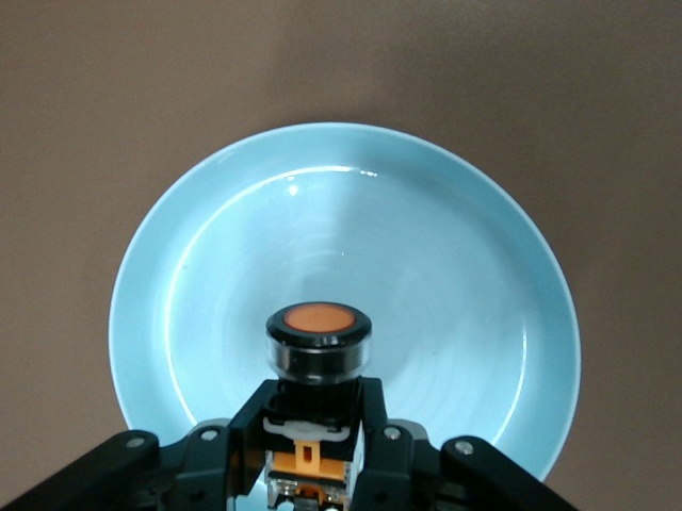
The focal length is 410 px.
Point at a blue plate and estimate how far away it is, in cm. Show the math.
Location: (363, 217)
Endpoints: (120, 270), (575, 313)
Apparent span = √((575 − 120)² + (313 − 270)²) = 457 px
Actual span ≈ 17.5 cm
Depth = focal length × actual span / apparent span = 410 × 17.5 / 457 = 15.7 cm
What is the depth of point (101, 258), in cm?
18.8
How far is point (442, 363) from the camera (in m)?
0.169
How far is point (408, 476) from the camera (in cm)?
9.4
